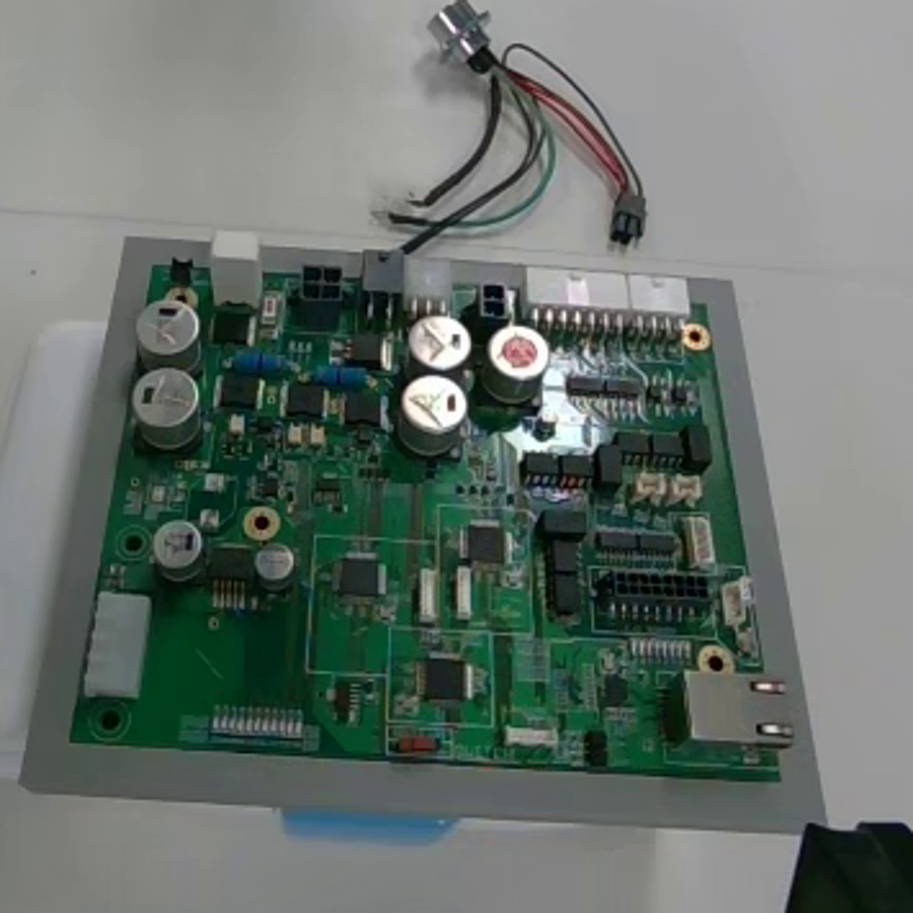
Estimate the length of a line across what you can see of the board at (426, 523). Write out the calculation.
Actual span: about 17.0 cm
Edge pixels: (111, 501), (745, 546)
Span in pixels = sqrt((745 - 111)^2 + (546 - 501)^2) = 636 px
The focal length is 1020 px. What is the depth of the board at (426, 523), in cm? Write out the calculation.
Distance from the camera = focal length * actual span / span in pixels = 1020 * 17.0 / 636 = 27.3 cm
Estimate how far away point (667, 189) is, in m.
0.54
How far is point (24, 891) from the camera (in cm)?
34.7
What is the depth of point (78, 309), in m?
0.47
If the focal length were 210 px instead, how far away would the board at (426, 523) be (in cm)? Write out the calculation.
Distance from the camera = focal length * actual span / span in pixels = 210 * 17.0 / 636 = 5.6 cm
